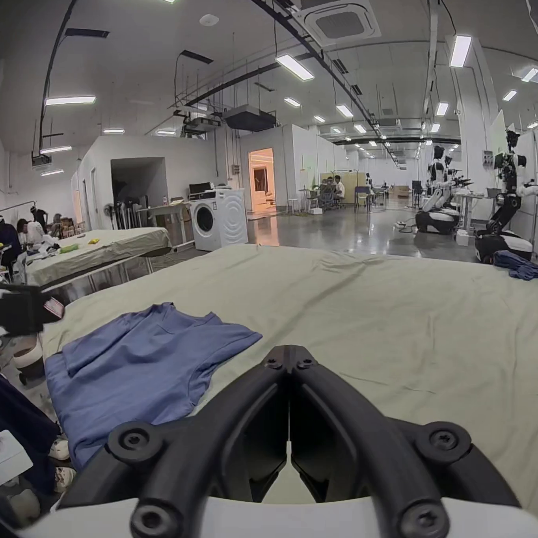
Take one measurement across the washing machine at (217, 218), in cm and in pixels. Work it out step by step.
Actual span ≈ 79.8 cm
Edge pixels: (191, 223), (245, 214)
Span in the image = √((245 − 191)² + (223 − 214)²) = 55 px
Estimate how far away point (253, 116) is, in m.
6.21
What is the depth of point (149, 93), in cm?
444.7
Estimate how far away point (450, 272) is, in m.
0.71
